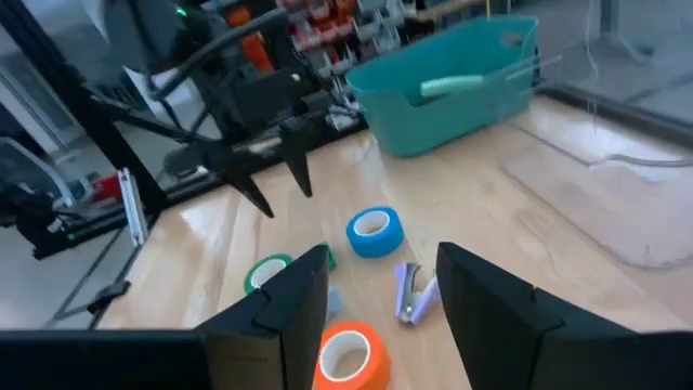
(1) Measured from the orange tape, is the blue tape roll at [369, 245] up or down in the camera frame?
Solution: Up.
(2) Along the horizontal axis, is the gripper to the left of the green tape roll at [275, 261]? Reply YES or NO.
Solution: NO.
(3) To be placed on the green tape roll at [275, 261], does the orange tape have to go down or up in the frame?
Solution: Up.
